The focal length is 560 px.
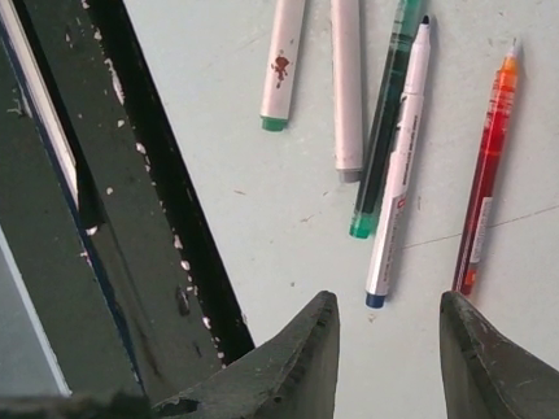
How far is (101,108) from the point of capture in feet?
1.083

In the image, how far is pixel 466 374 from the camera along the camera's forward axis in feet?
0.312

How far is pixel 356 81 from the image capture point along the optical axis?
0.825 feet

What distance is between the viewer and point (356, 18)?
0.249 m

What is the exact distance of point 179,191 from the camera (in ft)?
1.043

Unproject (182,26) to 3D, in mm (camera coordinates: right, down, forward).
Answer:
(-47, -92, 300)

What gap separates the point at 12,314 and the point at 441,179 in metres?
0.290

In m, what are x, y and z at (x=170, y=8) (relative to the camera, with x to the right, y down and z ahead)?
(-0.053, -0.101, 0.301)

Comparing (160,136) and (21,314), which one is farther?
(21,314)

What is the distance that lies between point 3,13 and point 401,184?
25.3 centimetres

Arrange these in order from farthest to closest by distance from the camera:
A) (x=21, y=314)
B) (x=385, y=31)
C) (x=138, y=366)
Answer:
(x=21, y=314)
(x=138, y=366)
(x=385, y=31)

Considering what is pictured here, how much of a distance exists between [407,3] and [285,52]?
0.060 meters

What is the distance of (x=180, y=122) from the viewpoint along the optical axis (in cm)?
30.8

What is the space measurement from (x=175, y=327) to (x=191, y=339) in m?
0.011

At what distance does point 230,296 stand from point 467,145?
0.152 m

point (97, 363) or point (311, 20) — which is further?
point (97, 363)

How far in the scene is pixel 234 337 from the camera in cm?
31.4

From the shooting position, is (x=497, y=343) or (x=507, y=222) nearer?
(x=497, y=343)

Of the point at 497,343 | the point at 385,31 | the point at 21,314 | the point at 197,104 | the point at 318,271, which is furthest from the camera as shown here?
the point at 21,314

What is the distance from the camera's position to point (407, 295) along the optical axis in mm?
260

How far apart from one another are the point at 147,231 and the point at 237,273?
59mm

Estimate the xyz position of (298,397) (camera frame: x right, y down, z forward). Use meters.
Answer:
(0.003, 0.032, 0.096)

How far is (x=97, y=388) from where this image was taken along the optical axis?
14.22 inches
